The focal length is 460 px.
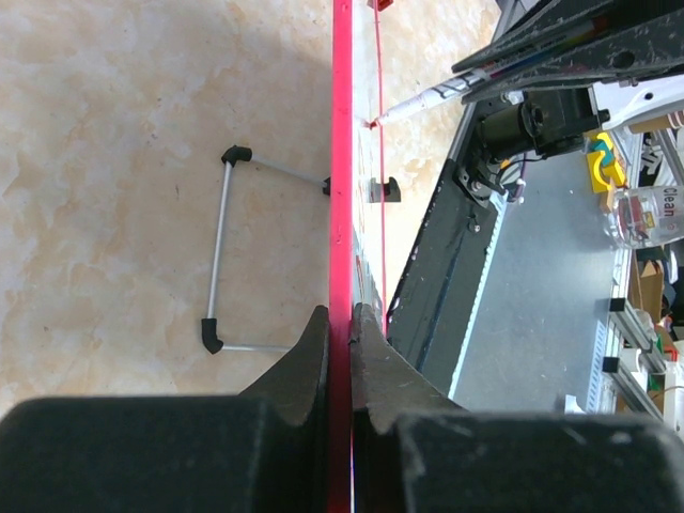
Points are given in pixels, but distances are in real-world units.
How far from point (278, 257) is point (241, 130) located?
0.105 metres

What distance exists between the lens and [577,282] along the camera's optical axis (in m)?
0.779

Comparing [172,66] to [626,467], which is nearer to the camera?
[626,467]

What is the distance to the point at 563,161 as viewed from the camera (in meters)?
0.803

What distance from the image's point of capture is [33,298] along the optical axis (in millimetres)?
261

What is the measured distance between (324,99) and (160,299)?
23.9 cm

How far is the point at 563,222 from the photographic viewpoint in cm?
77.3

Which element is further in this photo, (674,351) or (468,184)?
(674,351)

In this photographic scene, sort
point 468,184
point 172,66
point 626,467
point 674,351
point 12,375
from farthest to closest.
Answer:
1. point 674,351
2. point 468,184
3. point 172,66
4. point 12,375
5. point 626,467

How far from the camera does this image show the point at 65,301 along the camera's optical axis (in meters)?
0.272

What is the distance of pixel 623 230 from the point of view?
2.933 ft

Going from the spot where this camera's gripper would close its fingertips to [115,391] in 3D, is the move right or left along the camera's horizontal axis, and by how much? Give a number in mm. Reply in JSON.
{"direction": "left", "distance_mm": 140}

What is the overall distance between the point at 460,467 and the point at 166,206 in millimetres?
320

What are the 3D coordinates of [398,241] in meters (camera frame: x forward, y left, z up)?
(0.485, -0.059, 0.016)

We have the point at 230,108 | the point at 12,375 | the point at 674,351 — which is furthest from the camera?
the point at 674,351

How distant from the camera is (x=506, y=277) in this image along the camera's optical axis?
62.1 cm

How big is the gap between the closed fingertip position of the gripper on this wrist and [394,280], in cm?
32.9

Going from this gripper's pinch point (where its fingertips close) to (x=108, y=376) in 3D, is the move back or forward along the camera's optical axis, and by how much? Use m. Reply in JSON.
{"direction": "forward", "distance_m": 0.133}

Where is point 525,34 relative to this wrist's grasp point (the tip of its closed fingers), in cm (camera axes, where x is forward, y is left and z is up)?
(7.3, -8.8, 12.7)

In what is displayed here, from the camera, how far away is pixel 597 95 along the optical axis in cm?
48.7

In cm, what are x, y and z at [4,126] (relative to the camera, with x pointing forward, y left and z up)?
(26.1, 19.2, 7.4)

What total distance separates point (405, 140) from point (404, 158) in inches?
0.88

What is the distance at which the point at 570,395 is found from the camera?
706 millimetres

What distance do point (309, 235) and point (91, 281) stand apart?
0.177 meters

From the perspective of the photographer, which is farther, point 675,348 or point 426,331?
point 675,348

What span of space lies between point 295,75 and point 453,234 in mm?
261

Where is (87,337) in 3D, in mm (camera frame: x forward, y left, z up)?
(277, 154, -49)
